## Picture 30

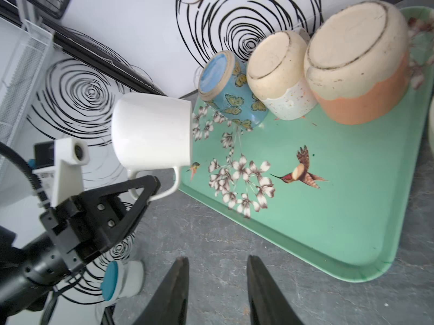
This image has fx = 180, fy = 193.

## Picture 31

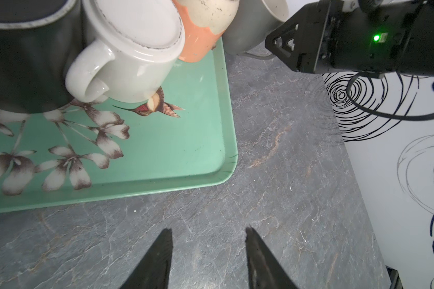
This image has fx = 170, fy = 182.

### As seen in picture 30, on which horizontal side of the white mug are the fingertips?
Right

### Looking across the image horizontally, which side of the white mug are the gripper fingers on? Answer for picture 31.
Right

